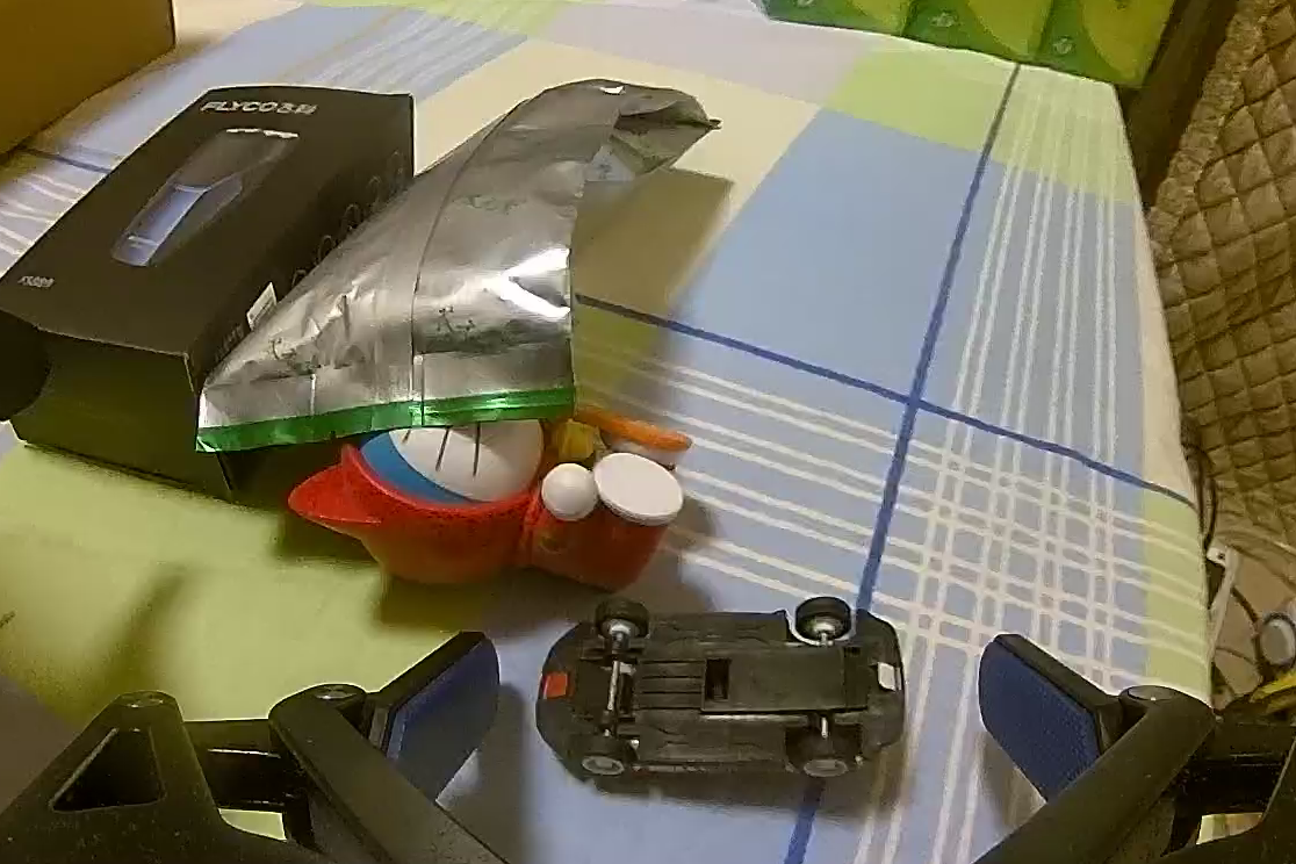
Input: the depth at the black shaver box (cm)?
Output: 18.3 cm
Input: How long do you think the toy car is (cm)?
Output: 6.7 cm
Input: Estimate the distance that separates the foil pouch at column 441, row 309 and the black shaver box at column 216, row 220. Use cm.
Output: 8.6 cm
Input: Need depth of the foil pouch from the camera. Use cm.
Output: 15.4 cm
